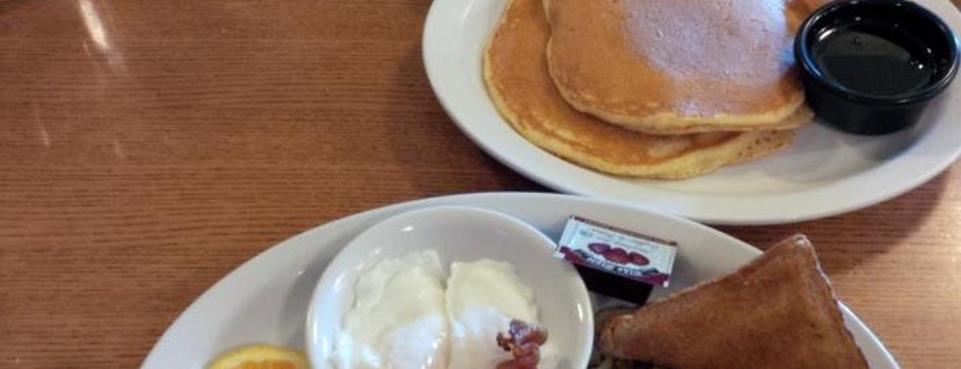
I wonder if the spot at pixel <549, 292> is further away from the camera than the spot at pixel <222, 112>.
1) No
2) Yes

1) No

Tell me the distance from the viewpoint to the jam packet seen at <616, 259>.
1) 24.7 cm
2) 112.2 cm
3) 52.7 cm
4) 239.1 cm

3) 52.7 cm

dist the jam packet seen at <616, 259> to the spot at pixel <549, 292>?
1) 1.4 cm
2) 2.6 cm

2) 2.6 cm

What is the distance between the camera and the spot at pixel <617, 154>?
1) 58.3 cm
2) 27.4 cm
3) 40.0 cm
4) 85.1 cm

1) 58.3 cm

Say the depth of the spot at pixel <145, 273>.
1) 83.1 cm
2) 56.3 cm

2) 56.3 cm

